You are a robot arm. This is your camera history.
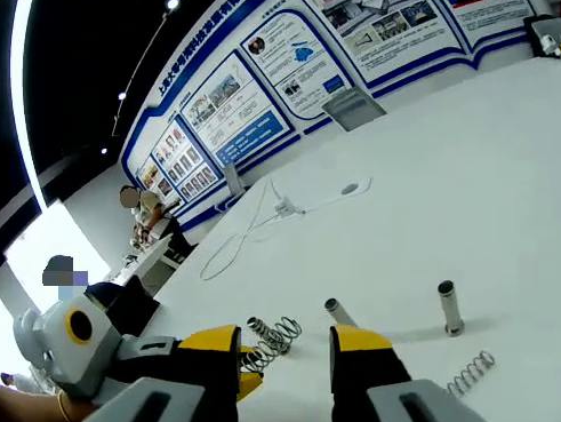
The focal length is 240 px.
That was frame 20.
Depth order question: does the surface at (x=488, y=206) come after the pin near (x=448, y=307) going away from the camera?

Yes

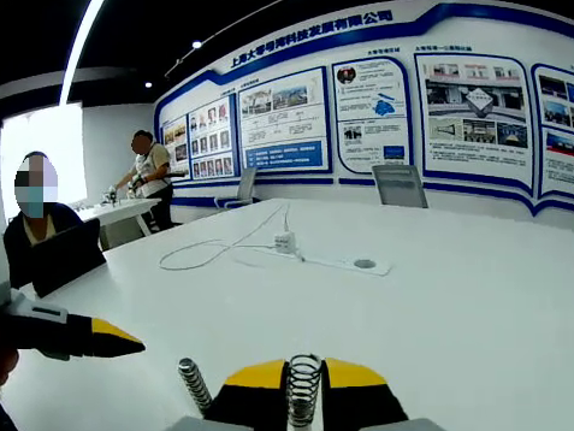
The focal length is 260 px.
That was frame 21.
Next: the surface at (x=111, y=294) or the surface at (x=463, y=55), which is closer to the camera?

Looks like the surface at (x=111, y=294).

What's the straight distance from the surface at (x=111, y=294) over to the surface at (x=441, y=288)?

Roughly 0.56m in a straight line.

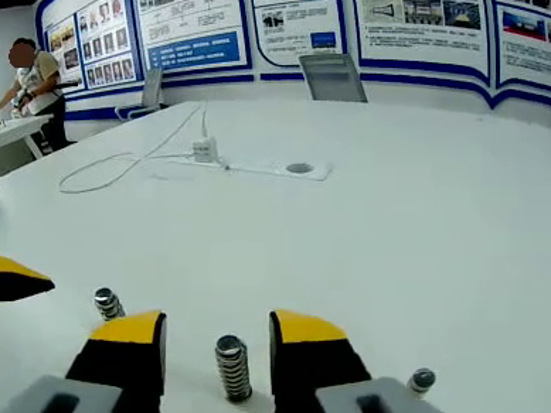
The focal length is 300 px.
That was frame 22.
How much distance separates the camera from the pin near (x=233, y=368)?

0.13m.

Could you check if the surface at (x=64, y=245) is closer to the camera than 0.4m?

Yes

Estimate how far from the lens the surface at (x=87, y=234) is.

Estimated at 0.31m.

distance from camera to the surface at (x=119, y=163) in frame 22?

Around 0.54m.

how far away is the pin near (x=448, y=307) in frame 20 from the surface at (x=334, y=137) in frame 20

Around 2.27m, point to point.

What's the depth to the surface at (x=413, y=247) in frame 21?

Roughly 0.49m from the viewpoint.

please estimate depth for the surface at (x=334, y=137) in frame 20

Somewhere near 2.22m.

